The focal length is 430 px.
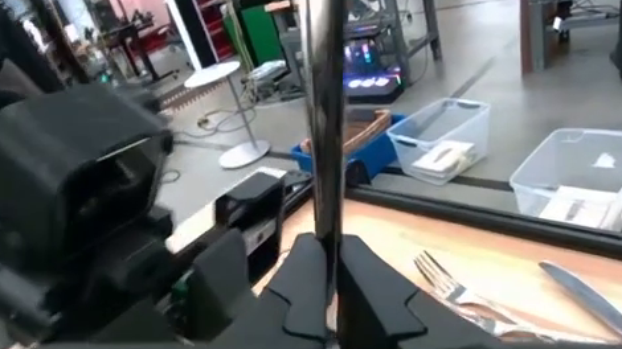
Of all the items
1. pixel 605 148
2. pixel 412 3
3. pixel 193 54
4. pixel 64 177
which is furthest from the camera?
pixel 412 3

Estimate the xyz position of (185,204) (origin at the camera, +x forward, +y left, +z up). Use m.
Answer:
(2.829, 0.838, -0.199)

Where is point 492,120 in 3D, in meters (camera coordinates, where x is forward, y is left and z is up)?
(2.656, -1.095, 0.323)

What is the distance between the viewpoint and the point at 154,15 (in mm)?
4672

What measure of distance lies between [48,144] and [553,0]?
3.395 m

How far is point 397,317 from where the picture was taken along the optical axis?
6.5cm

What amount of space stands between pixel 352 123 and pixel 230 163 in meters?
1.079

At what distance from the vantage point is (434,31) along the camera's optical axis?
12.720 ft

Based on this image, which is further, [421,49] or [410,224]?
[421,49]

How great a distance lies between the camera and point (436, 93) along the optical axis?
3.318 metres

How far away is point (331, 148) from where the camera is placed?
8.9cm

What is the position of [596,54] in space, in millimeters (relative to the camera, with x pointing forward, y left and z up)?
(3044, -1950, 819)

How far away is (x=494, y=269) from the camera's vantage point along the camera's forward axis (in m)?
0.476

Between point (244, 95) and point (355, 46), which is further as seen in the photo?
point (244, 95)

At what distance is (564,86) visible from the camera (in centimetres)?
277.9

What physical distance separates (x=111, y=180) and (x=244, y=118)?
3735mm

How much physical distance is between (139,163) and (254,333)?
0.363 ft

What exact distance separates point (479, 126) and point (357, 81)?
144.2 centimetres

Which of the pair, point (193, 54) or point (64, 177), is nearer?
point (64, 177)

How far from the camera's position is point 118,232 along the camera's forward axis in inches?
6.39

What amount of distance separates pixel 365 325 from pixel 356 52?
3.579 metres

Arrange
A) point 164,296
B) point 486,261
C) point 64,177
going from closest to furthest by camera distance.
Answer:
point 64,177, point 164,296, point 486,261

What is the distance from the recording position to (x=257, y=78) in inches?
180.89
